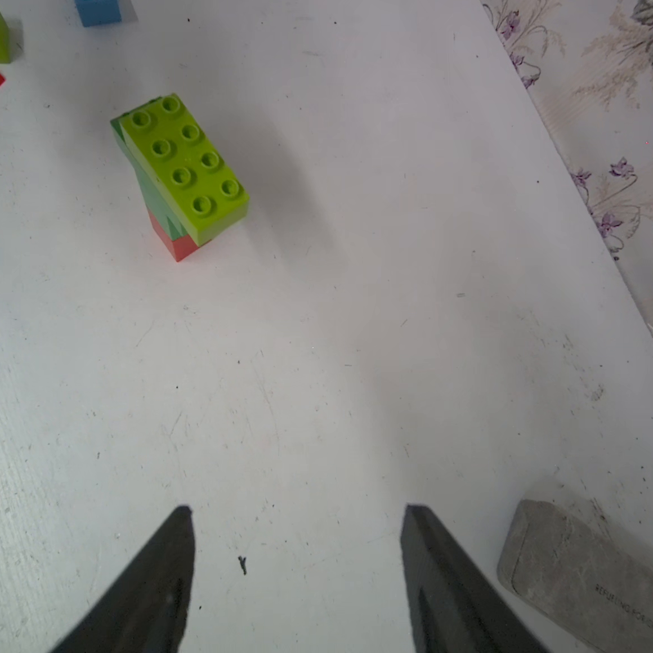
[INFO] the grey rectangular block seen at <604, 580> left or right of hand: right
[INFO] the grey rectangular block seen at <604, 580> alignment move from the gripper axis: right: 23 cm / down: 20 cm
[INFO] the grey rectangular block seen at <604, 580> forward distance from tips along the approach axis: 11 cm
